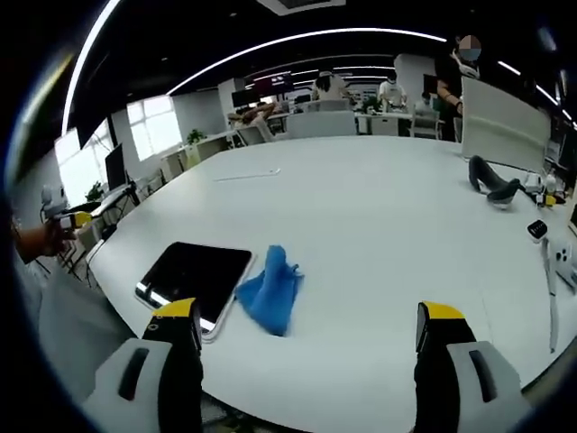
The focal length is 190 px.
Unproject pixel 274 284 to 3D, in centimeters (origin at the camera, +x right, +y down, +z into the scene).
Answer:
(-3.1, 8.0, 22.2)

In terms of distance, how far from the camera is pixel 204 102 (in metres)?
4.461

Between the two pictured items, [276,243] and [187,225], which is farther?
[187,225]

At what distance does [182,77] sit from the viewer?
10.386 feet

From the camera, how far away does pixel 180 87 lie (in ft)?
11.701

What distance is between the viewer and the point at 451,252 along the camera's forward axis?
0.227 meters

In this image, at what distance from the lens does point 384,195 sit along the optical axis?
0.402 metres

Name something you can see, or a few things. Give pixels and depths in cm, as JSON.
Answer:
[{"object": "white table", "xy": [379, 225], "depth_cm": 31.6}]

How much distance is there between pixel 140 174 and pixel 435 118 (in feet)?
20.276

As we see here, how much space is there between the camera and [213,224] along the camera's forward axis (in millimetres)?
411

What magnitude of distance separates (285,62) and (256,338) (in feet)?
19.132

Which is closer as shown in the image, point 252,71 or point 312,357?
point 312,357

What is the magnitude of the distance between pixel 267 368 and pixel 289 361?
0.084ft

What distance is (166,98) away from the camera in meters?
3.481

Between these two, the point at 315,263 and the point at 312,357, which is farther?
the point at 315,263

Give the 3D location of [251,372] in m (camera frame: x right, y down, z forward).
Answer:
(-0.050, 0.160, 0.147)

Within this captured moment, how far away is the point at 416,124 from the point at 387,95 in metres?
0.901

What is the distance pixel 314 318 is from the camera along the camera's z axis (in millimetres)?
196
